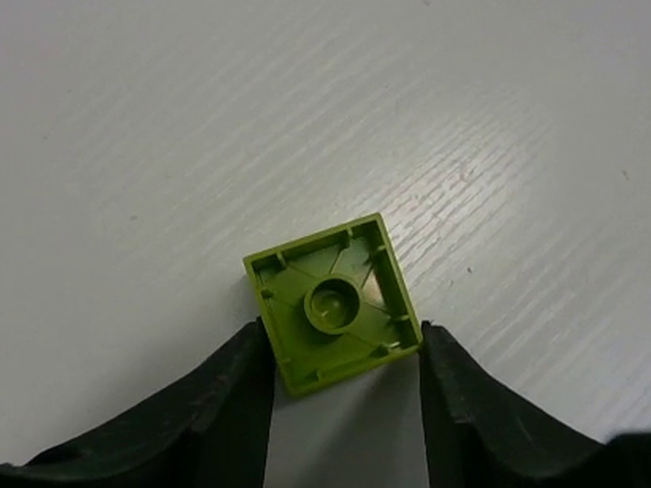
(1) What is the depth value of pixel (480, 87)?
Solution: About 16.4 cm.
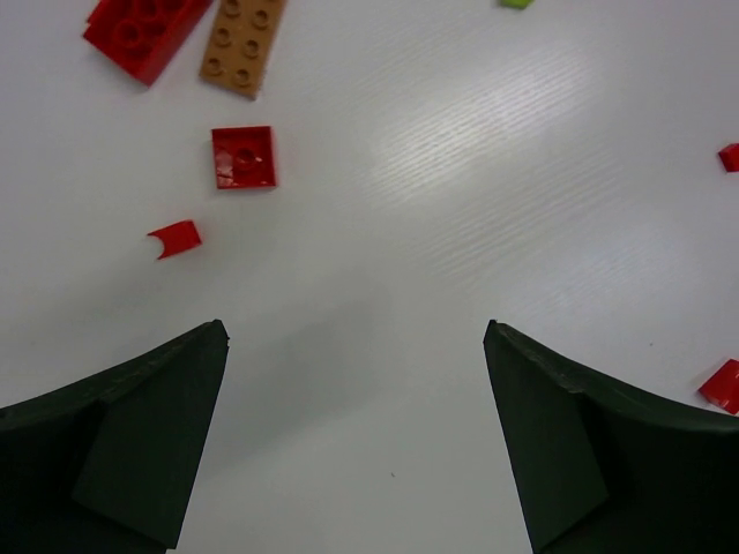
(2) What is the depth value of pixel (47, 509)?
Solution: About 6.9 cm.
